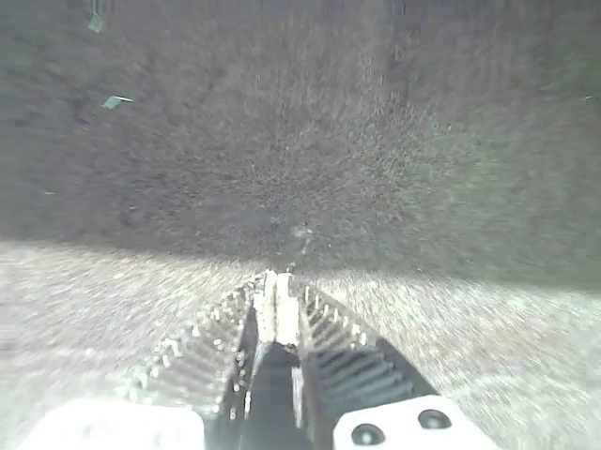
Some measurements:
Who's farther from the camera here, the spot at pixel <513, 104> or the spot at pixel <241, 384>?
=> That's the spot at pixel <513, 104>.
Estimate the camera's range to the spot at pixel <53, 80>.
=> Somewhere near 16.6cm.
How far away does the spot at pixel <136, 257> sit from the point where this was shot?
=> Estimated at 16.9cm.
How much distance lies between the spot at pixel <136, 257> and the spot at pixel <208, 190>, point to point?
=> That's roughly 3.9cm.
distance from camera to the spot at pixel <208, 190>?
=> Depth: 17.0cm.
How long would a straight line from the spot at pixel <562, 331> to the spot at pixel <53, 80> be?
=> That's roughly 23.0cm.
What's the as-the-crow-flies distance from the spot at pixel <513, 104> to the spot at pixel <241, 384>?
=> About 15.3cm, straight-line.
